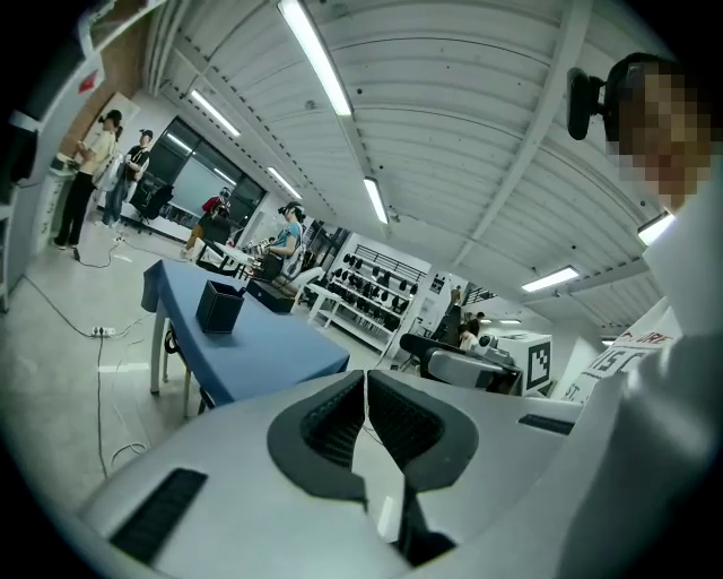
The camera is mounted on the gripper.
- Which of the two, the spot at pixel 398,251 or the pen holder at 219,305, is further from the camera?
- the spot at pixel 398,251
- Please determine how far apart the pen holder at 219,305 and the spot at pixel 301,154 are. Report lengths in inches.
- about 146.0 inches
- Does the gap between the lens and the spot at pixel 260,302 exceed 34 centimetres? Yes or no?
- yes
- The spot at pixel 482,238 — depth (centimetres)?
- about 255.6 centimetres
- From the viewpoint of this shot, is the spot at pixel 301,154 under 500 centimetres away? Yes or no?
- yes
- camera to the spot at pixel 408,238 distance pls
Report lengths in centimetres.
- about 419.3 centimetres
